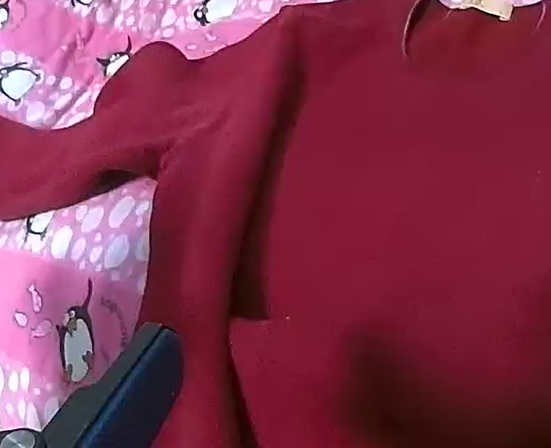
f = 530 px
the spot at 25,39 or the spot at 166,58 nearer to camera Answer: The spot at 166,58
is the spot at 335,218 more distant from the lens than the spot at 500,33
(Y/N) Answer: N
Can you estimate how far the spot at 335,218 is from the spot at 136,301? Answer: 0.124 m
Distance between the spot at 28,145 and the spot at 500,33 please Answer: 0.414 m
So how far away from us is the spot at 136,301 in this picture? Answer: 0.292 m
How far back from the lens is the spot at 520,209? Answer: 0.218 m
